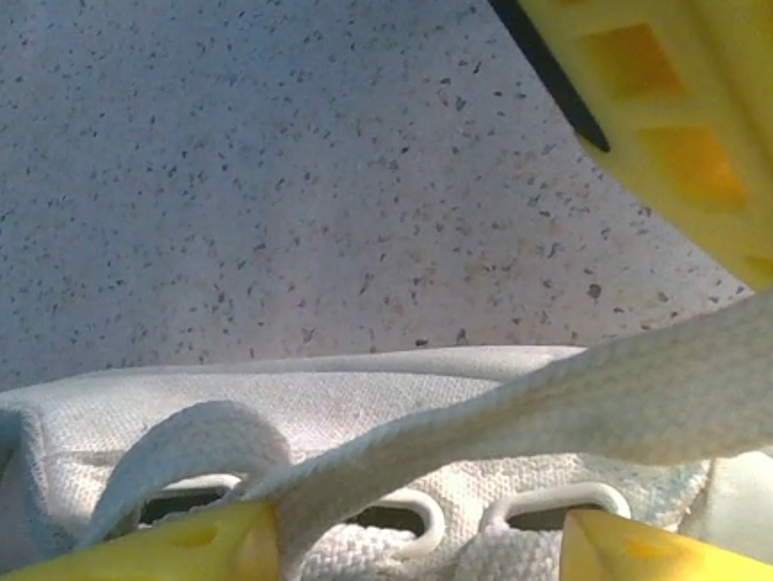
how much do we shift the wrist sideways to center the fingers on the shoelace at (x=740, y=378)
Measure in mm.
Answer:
32mm to the right
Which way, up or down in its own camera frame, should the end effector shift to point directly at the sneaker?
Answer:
up
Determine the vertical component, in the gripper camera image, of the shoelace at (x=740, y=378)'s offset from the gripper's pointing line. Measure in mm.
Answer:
34mm up
